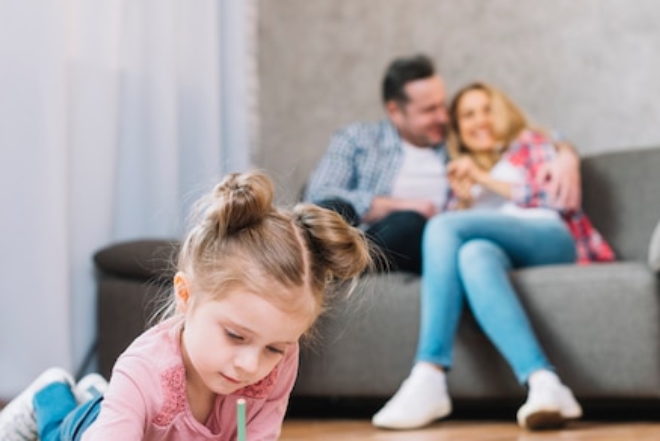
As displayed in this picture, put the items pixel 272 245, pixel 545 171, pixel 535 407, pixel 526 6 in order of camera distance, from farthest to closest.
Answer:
pixel 526 6 → pixel 545 171 → pixel 535 407 → pixel 272 245

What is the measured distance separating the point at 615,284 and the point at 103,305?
138 cm

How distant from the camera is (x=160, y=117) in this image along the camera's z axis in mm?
3335

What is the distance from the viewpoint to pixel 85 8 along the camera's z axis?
122 inches

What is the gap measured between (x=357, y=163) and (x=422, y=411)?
927 millimetres

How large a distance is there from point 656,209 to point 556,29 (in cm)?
82

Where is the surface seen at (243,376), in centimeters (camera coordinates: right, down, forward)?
(-9, 17, 113)

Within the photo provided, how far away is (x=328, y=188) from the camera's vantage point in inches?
117

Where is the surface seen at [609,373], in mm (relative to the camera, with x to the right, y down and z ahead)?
(646, 354, 2431)

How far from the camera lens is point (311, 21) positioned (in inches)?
153

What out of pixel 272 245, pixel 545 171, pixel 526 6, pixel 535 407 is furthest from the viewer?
pixel 526 6

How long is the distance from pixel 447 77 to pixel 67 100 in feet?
4.38

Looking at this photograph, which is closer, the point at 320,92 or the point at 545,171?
the point at 545,171

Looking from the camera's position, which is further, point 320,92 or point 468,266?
point 320,92

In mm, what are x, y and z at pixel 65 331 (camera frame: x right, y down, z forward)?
(-725, 305, 2903)

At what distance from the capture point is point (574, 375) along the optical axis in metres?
2.46

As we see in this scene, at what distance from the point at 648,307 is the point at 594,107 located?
116cm

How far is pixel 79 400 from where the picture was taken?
1.74 metres

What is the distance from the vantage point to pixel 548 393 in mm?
2255

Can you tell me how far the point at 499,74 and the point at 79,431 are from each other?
244 centimetres

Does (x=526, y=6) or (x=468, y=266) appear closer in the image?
(x=468, y=266)

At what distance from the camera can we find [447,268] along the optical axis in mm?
2452

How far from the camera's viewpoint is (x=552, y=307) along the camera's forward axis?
249cm
